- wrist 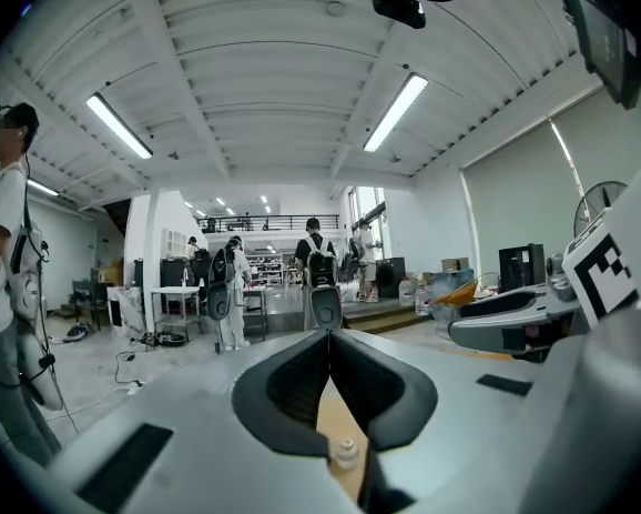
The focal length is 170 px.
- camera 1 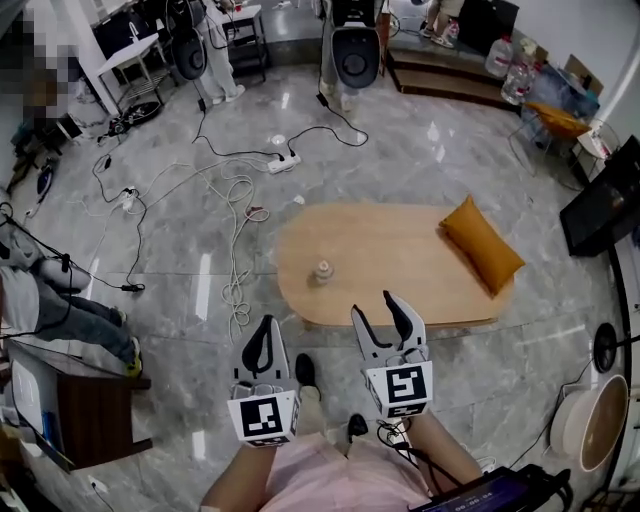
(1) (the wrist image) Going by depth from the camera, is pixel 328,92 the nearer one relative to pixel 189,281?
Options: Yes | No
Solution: Yes
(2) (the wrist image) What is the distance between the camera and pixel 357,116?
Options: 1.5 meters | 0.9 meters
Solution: 1.5 meters
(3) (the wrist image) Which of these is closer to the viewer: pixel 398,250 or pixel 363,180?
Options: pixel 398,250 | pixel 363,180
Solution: pixel 363,180
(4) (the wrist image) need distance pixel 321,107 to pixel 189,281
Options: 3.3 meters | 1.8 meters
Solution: 3.3 meters
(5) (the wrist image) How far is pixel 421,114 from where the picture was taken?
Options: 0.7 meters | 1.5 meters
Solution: 1.5 meters
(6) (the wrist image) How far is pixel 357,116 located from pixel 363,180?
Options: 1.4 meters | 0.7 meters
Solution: 1.4 meters
